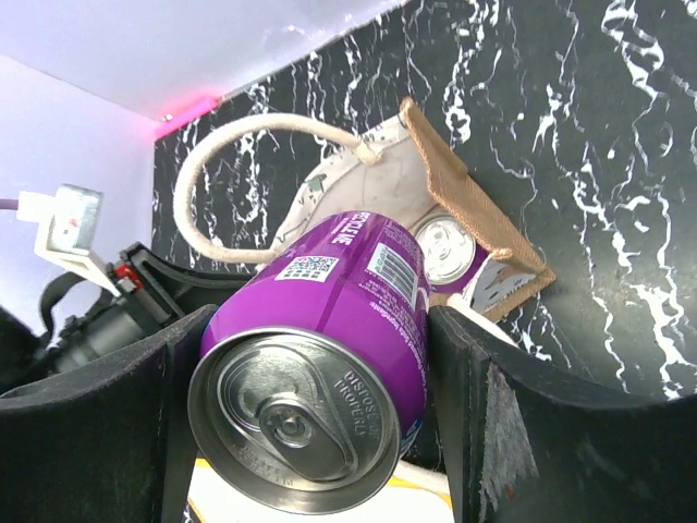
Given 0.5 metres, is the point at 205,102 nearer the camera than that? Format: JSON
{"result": false}
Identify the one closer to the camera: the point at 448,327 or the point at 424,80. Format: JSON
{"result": "point at 448,327"}
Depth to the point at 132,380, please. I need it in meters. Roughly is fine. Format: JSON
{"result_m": 0.08}
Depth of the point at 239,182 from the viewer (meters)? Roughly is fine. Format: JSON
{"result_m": 0.64}
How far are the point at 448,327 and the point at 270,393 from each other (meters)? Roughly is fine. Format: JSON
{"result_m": 0.05}
